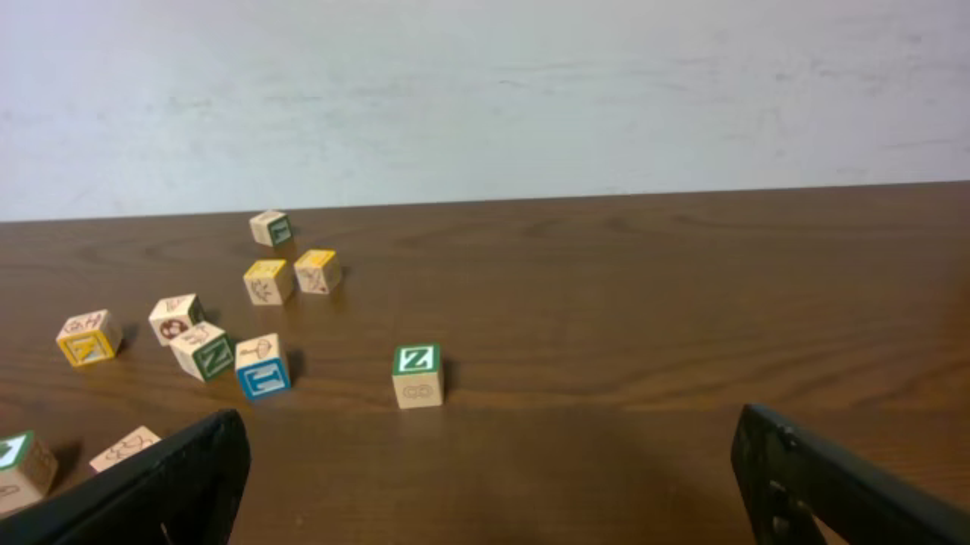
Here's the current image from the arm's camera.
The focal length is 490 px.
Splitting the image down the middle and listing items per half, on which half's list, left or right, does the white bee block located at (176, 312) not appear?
Right.
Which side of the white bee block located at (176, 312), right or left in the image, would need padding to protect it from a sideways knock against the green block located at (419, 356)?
Right.
